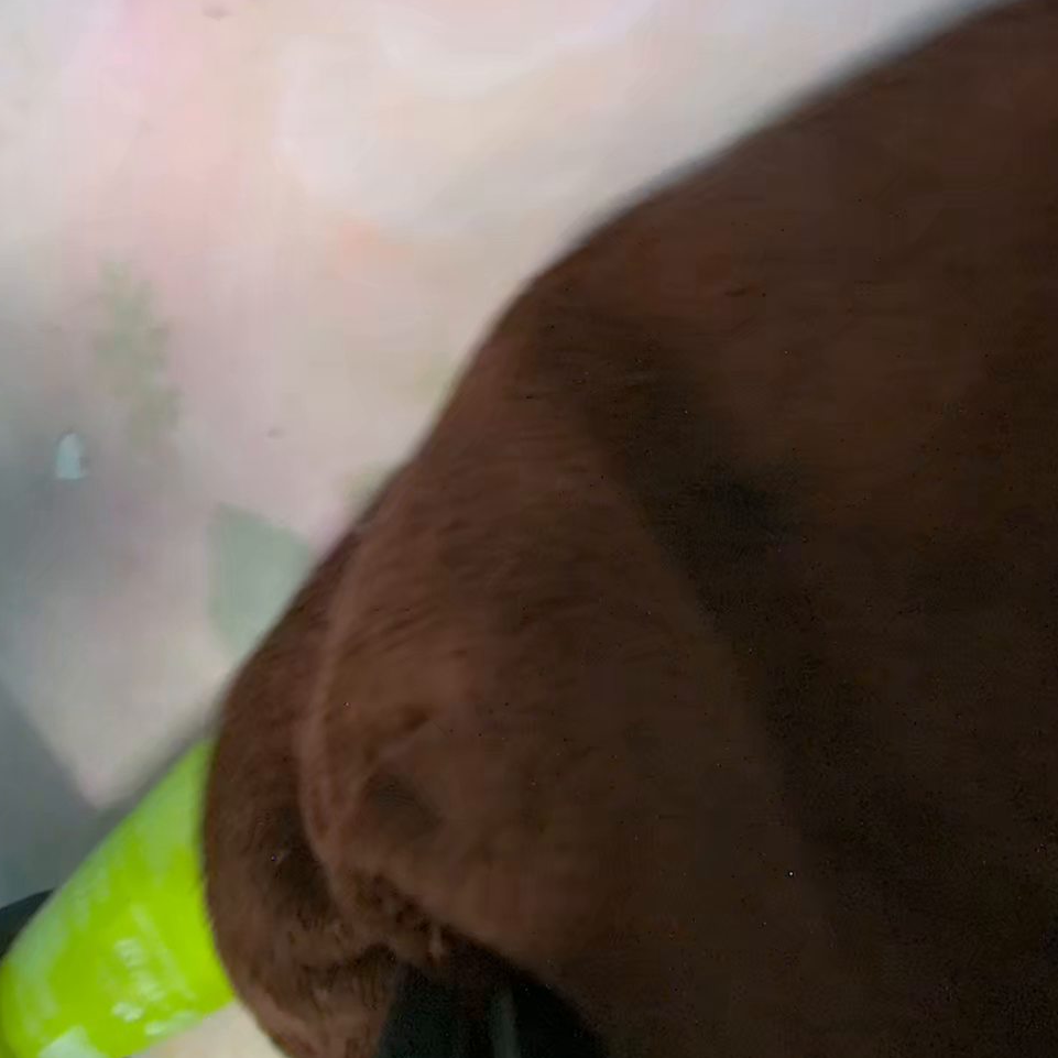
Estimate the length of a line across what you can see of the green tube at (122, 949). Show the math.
Actual size ≈ 3.5 cm
Edge pixels: (59, 889), (198, 1021)
Apparent size = √((198 − 59)² + (1021 − 889)²) = 192 px
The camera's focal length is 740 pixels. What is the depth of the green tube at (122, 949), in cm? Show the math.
Distance = focal length × actual size ÷ apparent size = 740 × 3.5 ÷ 192 = 13.5 cm
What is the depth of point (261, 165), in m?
0.129
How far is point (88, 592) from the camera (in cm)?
16.5
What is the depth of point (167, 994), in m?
0.124
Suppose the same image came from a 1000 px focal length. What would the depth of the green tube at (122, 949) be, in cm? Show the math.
Distance = focal length × actual size ÷ apparent size = 1000 × 3.5 ÷ 192 = 18.2 cm
